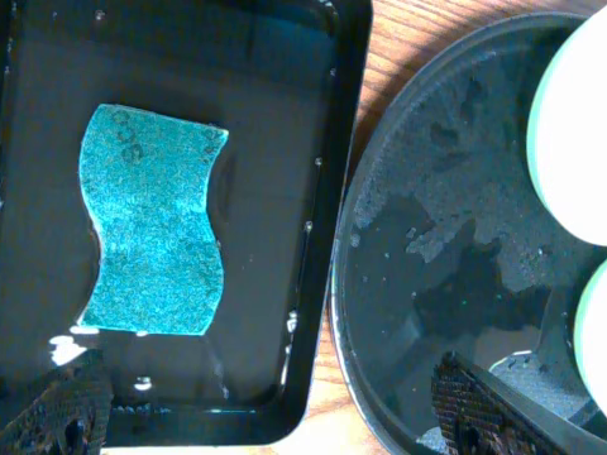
Q: Where does the green sponge sit laterally compared with the fingertips (cm)?
A: 6.9 cm left
Q: Depth to the round tray at (x=434, y=253), please. (in cm)
A: 29.0 cm
Q: For the round tray at (x=434, y=253), what's the left/right correction for the gripper (cm)?
A: 11.4 cm right
Q: side-to-side offset of the wet rectangular black tray at (x=339, y=190) from fingertips
(in cm)
A: 4.1 cm right
Q: how far is the wet rectangular black tray at (x=339, y=190) in front of gripper along the direction its pointing
(in cm)
A: 16.5 cm
